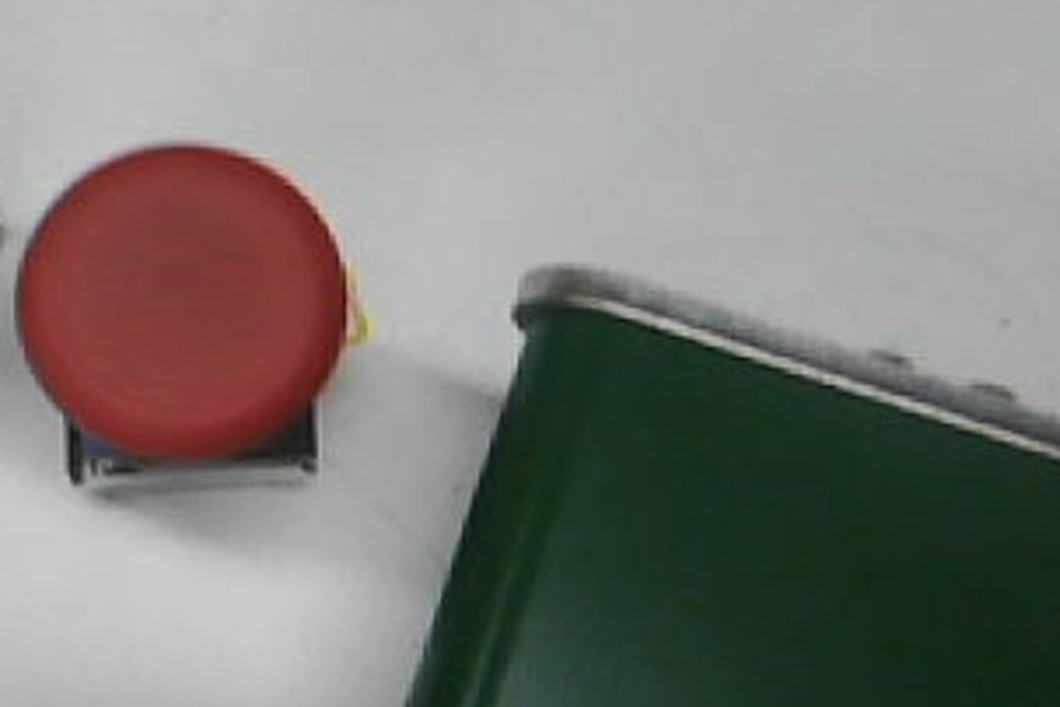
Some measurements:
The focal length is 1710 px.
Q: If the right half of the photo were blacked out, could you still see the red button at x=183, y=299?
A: yes
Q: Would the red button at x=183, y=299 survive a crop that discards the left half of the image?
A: no
